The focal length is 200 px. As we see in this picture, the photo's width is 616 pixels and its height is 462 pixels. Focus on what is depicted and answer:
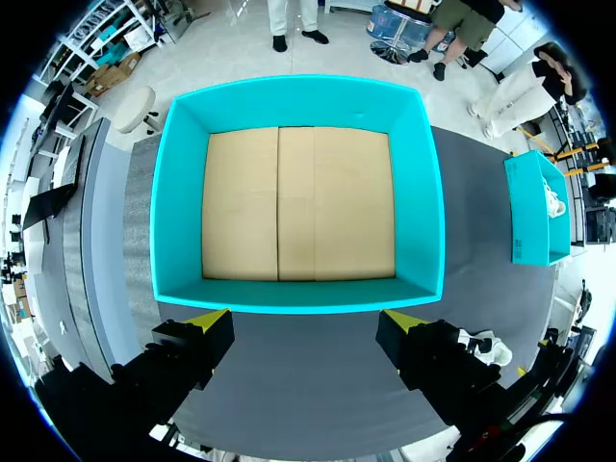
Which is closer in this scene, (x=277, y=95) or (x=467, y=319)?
(x=277, y=95)

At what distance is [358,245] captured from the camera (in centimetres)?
34.7

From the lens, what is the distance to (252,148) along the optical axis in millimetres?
344

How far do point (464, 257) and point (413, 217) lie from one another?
21.4 cm

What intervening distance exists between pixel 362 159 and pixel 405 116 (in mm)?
117

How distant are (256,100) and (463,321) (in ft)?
2.055

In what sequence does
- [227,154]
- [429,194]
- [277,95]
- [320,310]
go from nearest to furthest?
[320,310]
[429,194]
[277,95]
[227,154]

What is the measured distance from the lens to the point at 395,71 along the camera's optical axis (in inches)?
35.07

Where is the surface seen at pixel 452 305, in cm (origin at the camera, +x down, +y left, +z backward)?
(15.6, -32.8, -35.0)

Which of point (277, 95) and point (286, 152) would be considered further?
point (286, 152)

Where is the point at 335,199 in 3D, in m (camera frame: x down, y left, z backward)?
(-0.063, -0.050, -0.348)

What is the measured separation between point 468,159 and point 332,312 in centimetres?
47.7

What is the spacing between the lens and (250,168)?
0.344m

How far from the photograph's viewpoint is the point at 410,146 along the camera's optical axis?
0.873 feet

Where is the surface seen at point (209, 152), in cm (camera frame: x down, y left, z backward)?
(-16.4, 19.2, -34.5)

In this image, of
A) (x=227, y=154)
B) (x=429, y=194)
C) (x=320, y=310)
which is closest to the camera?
(x=320, y=310)

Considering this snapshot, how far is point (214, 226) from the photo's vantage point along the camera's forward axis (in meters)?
0.344

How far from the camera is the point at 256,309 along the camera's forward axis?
0.682 feet

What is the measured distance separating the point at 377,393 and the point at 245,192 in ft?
1.704

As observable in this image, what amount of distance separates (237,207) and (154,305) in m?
0.305

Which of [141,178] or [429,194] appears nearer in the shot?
[429,194]

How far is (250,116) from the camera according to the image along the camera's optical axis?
12.02 inches

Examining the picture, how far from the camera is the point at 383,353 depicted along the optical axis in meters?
0.349
